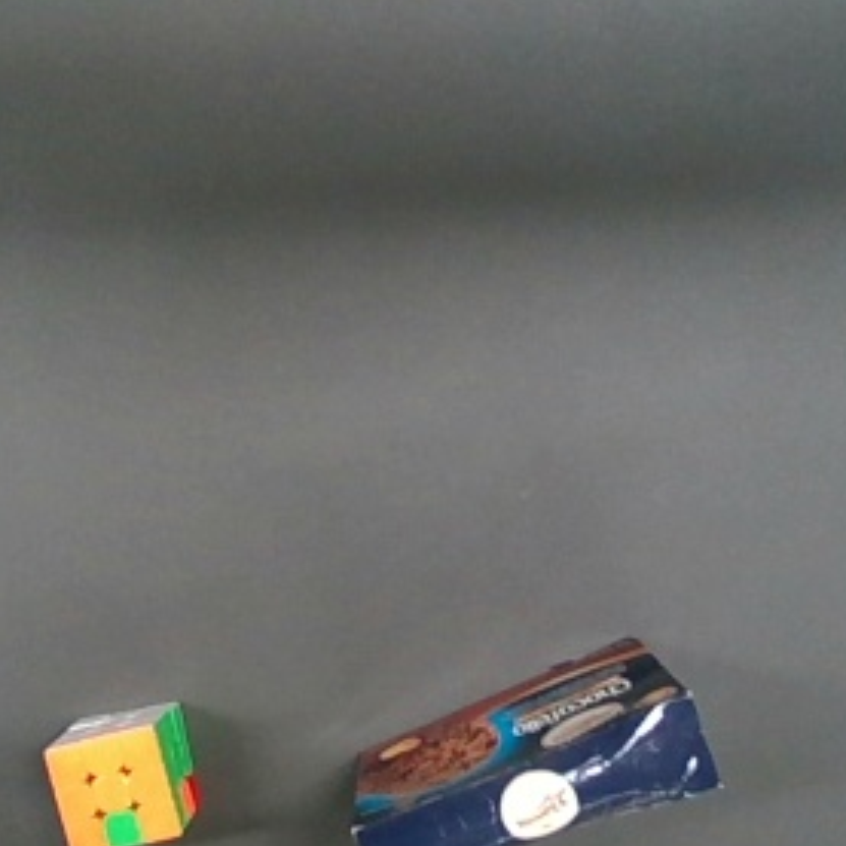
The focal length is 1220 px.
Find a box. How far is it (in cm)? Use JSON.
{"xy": [597, 737], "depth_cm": 51.6}
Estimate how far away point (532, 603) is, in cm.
62.3
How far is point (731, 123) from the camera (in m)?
0.610
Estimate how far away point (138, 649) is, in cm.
62.6
